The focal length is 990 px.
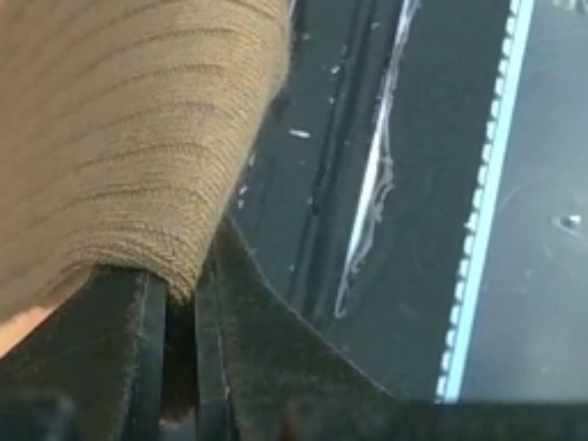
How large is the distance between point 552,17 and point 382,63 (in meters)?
0.097

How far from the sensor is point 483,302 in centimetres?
46.9

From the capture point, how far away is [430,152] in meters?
0.462

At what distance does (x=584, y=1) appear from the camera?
1.640 feet

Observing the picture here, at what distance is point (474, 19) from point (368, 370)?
0.171m

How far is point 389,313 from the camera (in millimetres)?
450

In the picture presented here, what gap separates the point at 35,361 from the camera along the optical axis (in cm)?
8.5

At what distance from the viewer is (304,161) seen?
1.443 feet

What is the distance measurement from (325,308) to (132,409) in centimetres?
36.4

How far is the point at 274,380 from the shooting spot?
0.276ft

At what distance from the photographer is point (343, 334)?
1.443 ft

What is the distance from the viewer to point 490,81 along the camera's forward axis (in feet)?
1.563

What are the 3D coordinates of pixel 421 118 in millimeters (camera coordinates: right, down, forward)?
(57, -48, 461)

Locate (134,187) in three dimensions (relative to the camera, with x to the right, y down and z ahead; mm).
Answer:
(-19, -4, 114)

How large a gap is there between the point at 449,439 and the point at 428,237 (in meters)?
0.428

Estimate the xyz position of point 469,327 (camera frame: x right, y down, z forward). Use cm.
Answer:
(7.7, 4.7, 46.6)

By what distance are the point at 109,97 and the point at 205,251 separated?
2.2 cm
